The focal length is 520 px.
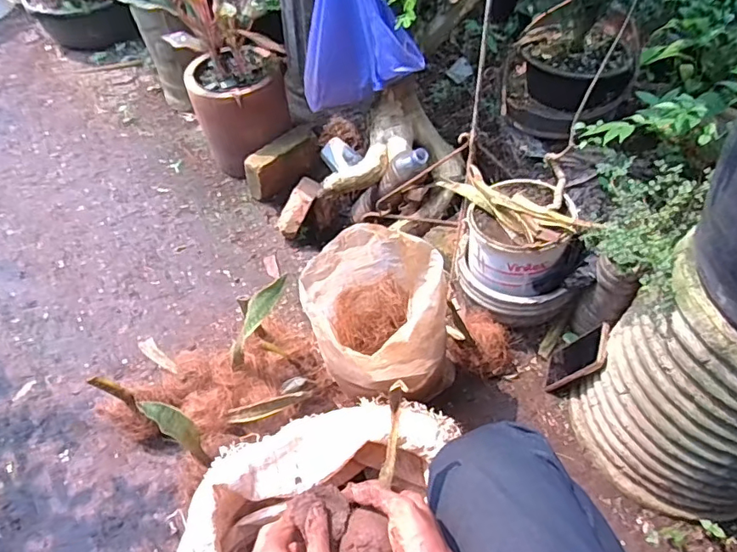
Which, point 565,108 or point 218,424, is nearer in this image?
point 218,424

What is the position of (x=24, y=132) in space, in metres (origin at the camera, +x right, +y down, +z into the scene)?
(-0.978, -0.400, 1.553)

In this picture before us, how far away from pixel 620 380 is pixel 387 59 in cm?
71.6

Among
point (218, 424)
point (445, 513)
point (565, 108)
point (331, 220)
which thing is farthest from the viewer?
point (331, 220)

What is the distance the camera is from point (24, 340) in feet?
3.45

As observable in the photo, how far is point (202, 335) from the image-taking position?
104.1 centimetres

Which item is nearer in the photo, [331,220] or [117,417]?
[117,417]

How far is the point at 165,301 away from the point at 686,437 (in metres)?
0.97

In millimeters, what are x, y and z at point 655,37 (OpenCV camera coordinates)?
(788, -644, 1459)

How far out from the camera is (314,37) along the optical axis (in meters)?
1.11

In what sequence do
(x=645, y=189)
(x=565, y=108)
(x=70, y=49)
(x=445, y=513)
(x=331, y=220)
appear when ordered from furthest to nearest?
(x=70, y=49) > (x=331, y=220) > (x=565, y=108) > (x=645, y=189) > (x=445, y=513)

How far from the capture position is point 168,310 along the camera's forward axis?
1.09 metres

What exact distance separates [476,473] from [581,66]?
3.052 feet

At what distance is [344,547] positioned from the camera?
0.47 m

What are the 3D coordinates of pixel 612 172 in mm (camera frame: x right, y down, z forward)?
(372, -154, 795)

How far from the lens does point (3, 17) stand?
210.2cm

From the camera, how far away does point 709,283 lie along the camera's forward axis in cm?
57.0

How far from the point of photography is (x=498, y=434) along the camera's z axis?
0.60 metres

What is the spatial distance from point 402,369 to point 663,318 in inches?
13.87

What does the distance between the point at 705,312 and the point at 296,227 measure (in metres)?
0.81

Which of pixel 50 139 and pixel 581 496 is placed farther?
pixel 50 139

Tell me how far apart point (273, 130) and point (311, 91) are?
0.17 meters

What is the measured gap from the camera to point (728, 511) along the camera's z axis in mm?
739
